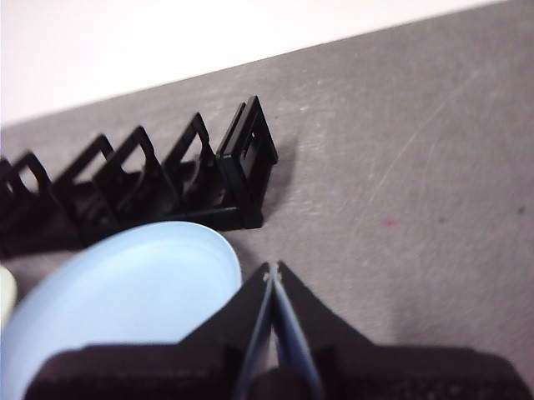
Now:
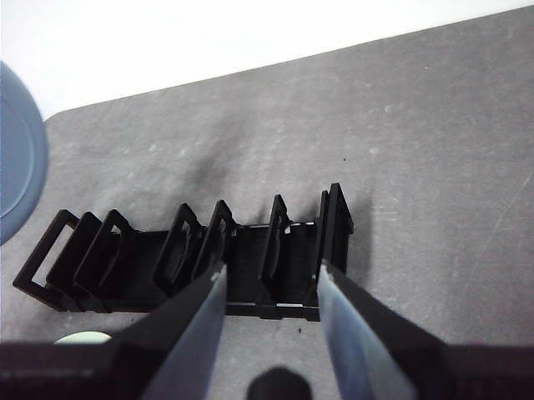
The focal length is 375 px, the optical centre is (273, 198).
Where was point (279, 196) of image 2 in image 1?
[197, 114]
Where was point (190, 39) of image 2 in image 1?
[143, 44]
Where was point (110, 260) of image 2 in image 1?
[16, 204]
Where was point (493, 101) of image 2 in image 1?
[412, 65]
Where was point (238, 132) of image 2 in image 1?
[179, 113]
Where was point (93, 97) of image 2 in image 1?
[45, 106]
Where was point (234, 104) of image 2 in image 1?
[180, 96]
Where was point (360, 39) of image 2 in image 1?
[300, 46]
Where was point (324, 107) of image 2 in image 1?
[262, 88]
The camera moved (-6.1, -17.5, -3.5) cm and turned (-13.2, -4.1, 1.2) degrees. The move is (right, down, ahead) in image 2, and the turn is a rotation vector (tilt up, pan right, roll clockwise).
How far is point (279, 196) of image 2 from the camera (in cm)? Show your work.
Same point in image 1: (197, 114)
Lens distortion: small
With the camera's turn undone = (197, 114) rotated by (13.2, 4.1, -1.2) degrees = (217, 20)
Shift in y = 20 - 196 = -176 px
Pixels from centre = 20 - 198 = -178 px
Depth = (focal length * move down - pixels from centre * move ahead) / shift = (375 * (-17.5) - (-178) * (-3.5)) / (-176) = (-6562.5 - 623) / (-176) = -7185.5 / (-176) = 40.8 cm
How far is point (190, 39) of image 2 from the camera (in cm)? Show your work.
Same point in image 1: (143, 44)
Lens distortion: small
With the camera's turn undone = (143, 44) rotated by (13.2, 4.1, -1.2) degrees = (153, -61)
Shift in y = -61 - 39 = -100 px
Pixels from centre = -61 - 198 = -259 px
Depth = (focal length * move down - pixels from centre * move ahead) / shift = (375 * (-17.5) - (-259) * (-3.5)) / (-100) = (-6562.5 - 906.5) / (-100) = -7469 / (-100) = 74.7 cm
